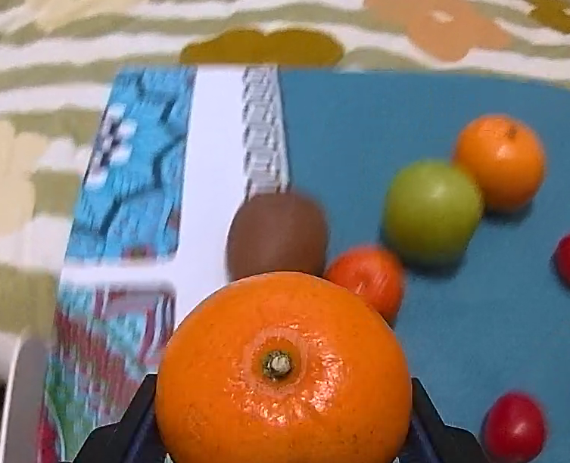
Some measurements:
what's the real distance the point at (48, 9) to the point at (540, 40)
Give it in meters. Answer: 0.988 meters
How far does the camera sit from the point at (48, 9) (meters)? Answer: 0.770 meters
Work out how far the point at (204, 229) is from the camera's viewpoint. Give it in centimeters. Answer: 25.5 centimeters
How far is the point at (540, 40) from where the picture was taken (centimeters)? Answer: 79.8 centimeters
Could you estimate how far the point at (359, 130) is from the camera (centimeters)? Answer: 31.4 centimeters
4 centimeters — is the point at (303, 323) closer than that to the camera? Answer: no
